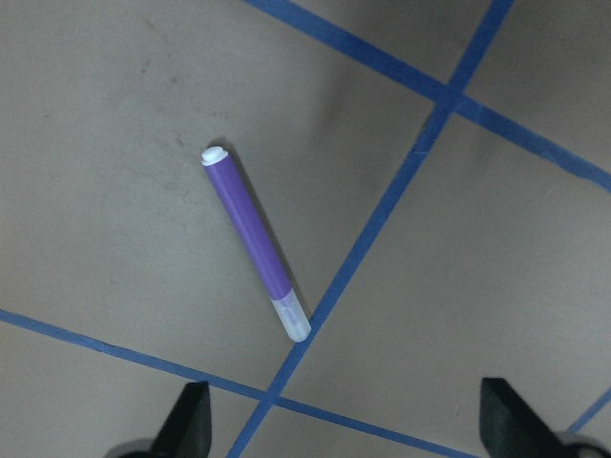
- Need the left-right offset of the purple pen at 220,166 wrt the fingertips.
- Left by 59 mm
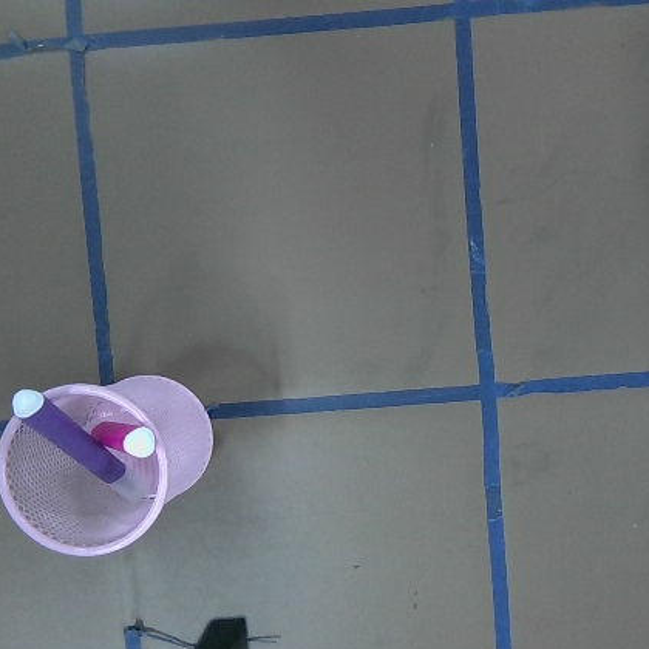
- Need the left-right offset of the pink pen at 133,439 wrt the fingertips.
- Left by 152 mm
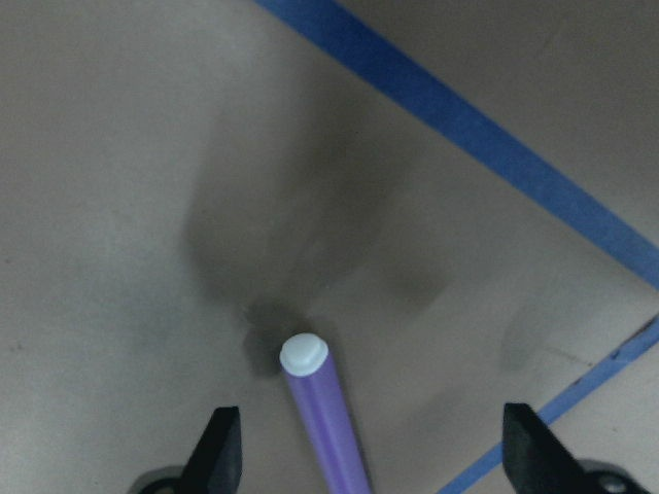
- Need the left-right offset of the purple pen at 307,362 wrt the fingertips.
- Left by 20 mm
